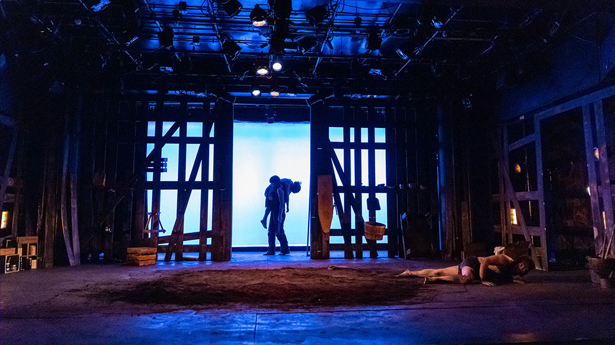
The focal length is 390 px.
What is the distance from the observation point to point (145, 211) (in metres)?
10.0

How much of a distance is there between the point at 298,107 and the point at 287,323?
8984 mm

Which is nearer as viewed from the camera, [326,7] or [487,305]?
[487,305]

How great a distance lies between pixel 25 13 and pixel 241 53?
426 centimetres

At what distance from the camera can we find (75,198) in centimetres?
959

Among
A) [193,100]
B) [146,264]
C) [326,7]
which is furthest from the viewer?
[193,100]

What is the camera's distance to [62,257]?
9.24 meters

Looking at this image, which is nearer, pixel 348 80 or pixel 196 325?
pixel 196 325

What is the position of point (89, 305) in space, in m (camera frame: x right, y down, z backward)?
(-2.82, 1.72, -5.07)

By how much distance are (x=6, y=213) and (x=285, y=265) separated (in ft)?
20.0

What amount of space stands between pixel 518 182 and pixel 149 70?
962cm

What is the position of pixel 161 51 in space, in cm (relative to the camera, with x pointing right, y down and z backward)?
(-341, -283, -916)

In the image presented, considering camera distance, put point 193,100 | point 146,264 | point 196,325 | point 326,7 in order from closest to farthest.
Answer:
point 196,325 → point 326,7 → point 146,264 → point 193,100

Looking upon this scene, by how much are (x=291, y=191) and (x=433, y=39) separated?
592 centimetres

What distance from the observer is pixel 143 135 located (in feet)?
33.6

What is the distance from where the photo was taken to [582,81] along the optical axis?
7383 mm

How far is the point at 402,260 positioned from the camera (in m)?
9.79

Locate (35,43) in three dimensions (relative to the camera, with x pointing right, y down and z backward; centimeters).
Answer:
(-556, -264, -802)

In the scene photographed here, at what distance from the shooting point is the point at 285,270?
788 cm

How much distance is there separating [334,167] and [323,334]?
708 centimetres

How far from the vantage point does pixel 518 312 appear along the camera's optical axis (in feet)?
15.1

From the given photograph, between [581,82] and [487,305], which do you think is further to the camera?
[581,82]

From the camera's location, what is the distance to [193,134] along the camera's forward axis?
12.3 meters
